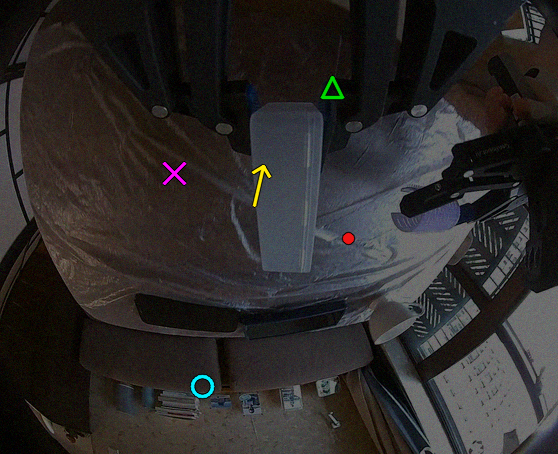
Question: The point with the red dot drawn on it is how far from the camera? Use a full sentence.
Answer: The range from the camera to the point with the red dot drawn on it is 21.8 cm.

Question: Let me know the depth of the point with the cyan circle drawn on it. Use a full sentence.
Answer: The estimated depth of the point with the cyan circle drawn on it from the camera is 77.5 cm.

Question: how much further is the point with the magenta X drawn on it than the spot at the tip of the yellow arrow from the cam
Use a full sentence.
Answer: In this image, the point with the magenta X drawn on it is behind the spot at the tip of the yellow arrow by roughly 5.9 cm.

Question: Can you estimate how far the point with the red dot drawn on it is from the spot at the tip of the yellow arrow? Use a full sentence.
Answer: The actual distance between the spot at the tip of the yellow arrow and the point with the red dot drawn on it is close to 16.2 cm.

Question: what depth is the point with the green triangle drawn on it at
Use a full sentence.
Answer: The range from the camera to the point with the green triangle drawn on it is 6.6 cm.

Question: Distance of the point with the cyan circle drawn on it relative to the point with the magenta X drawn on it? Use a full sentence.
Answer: The distance from the point with the magenta X drawn on it to the point with the cyan circle drawn on it is 113.8 cm.

